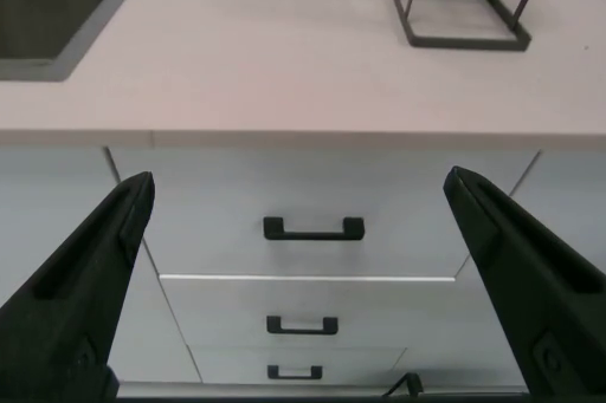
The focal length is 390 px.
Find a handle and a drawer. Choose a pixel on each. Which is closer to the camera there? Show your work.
Handle: pixel (353, 223), depth ≈ 36.2 cm
Drawer: pixel (335, 366), depth ≈ 67.4 cm
Comparison: 36.2 < 67.4
Closer: handle
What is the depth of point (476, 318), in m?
0.535
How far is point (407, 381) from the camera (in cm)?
70.5
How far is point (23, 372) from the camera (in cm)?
6.3
